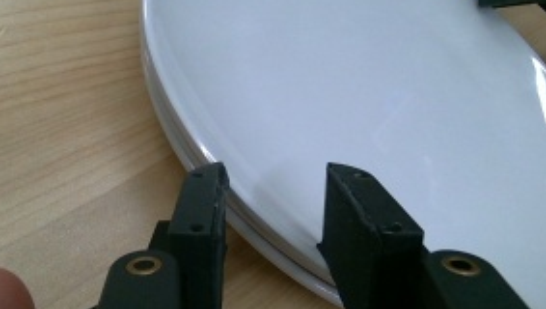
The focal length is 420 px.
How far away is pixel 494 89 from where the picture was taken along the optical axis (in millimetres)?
231

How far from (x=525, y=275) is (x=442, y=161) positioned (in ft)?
0.19

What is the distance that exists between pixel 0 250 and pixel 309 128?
11.0cm

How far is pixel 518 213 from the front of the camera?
0.622ft

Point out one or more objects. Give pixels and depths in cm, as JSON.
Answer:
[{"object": "white plate", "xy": [379, 89], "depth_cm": 19.8}]

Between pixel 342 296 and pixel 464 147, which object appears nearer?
pixel 342 296

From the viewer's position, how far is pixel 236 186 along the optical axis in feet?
0.33

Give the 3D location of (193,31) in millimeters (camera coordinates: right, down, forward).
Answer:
(-27, -41, 142)

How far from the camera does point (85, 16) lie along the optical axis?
0.523 feet

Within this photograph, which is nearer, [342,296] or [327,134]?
[342,296]

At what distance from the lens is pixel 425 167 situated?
18.8 cm

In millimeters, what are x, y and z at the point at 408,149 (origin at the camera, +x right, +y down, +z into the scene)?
(58, -2, 188)

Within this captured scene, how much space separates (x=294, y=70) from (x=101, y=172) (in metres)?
0.09

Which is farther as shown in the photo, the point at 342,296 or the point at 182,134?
the point at 182,134

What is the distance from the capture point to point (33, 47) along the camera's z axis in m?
0.14

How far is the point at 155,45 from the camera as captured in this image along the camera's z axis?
0.11m

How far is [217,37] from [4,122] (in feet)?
0.25

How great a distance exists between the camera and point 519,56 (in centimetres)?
23.4
